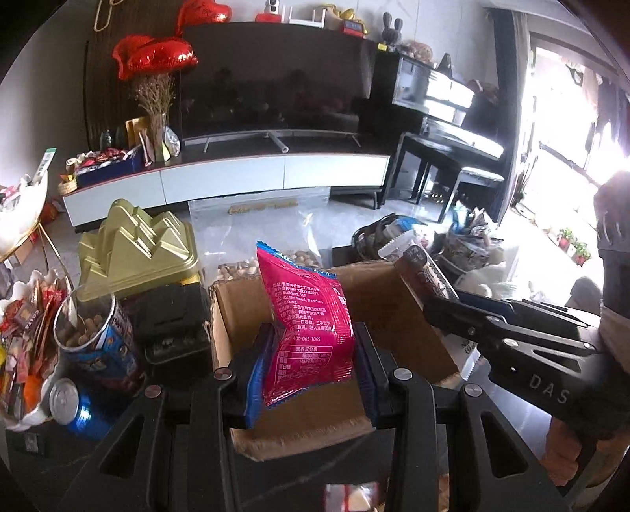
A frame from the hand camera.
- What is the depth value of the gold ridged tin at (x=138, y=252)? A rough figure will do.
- 255 millimetres.
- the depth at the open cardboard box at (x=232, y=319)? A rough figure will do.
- 246 millimetres.
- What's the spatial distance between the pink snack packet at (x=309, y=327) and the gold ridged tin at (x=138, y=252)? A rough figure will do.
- 278 millimetres.
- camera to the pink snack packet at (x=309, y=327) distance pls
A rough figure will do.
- 98 millimetres.
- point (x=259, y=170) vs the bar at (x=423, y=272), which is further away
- Point (x=259, y=170).
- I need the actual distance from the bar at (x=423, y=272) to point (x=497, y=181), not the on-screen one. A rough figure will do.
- 2182 millimetres.
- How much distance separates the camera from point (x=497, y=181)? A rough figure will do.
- 1523 millimetres.
